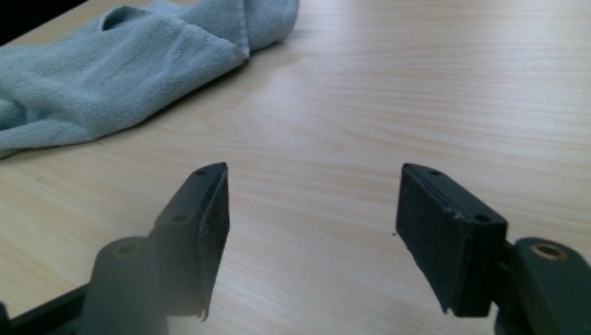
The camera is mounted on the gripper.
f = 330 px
Input: Depth estimate for the towel near (x=100, y=75), please.
Output: 28.2 centimetres
Input: Depth estimate for the spot at pixel (x=325, y=221), please.
Output: 16.5 centimetres
Input: Depth estimate for the spot at pixel (x=385, y=29), please.
Output: 29.8 centimetres
Input: Depth estimate for the spot at pixel (x=334, y=78), please.
Output: 25.8 centimetres
